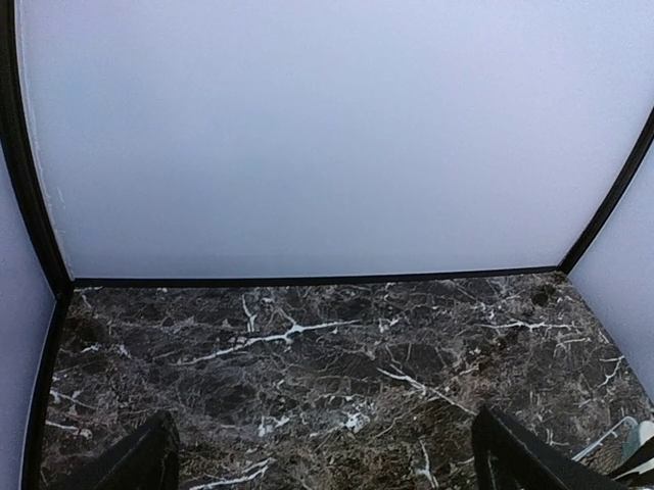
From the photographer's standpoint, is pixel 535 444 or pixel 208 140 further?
pixel 208 140

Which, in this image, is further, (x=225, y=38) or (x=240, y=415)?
(x=240, y=415)

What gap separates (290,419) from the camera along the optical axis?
15.65 inches

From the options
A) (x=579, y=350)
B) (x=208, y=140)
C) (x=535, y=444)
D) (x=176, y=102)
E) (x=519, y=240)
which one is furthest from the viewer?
(x=519, y=240)

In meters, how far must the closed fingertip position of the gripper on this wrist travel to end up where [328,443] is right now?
0.344

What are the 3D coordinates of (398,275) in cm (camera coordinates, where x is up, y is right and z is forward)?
(-5.4, 15.0, 65.3)

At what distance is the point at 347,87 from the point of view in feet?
1.338

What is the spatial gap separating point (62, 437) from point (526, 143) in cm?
82.0

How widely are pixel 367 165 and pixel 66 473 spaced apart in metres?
0.563

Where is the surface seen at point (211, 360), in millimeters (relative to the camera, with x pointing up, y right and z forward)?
(-152, -143, 435)

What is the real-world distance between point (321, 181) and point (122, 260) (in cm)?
33.8

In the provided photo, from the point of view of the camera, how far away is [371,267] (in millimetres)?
643

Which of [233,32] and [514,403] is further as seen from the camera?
[514,403]

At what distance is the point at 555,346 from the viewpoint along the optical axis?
0.573 metres

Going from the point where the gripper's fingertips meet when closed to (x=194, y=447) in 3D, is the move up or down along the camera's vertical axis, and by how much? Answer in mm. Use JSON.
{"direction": "down", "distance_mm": 178}

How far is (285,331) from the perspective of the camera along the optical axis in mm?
501

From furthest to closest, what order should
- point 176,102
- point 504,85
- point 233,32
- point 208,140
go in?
point 504,85, point 208,140, point 176,102, point 233,32

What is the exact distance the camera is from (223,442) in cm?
35.5

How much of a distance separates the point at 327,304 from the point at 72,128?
1.489 feet

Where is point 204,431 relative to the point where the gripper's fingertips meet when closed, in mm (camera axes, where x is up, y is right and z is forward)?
(-164, -137, 268)

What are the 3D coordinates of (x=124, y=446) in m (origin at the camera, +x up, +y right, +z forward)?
(-0.049, -0.048, 0.068)

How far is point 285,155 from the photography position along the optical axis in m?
0.454

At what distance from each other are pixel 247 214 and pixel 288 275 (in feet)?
0.489

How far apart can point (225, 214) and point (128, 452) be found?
0.448 meters

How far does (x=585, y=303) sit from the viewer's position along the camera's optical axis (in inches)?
27.72

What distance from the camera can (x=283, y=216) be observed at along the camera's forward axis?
0.521 meters

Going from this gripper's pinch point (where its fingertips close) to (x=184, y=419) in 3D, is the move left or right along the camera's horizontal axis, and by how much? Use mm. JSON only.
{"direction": "left", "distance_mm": 163}
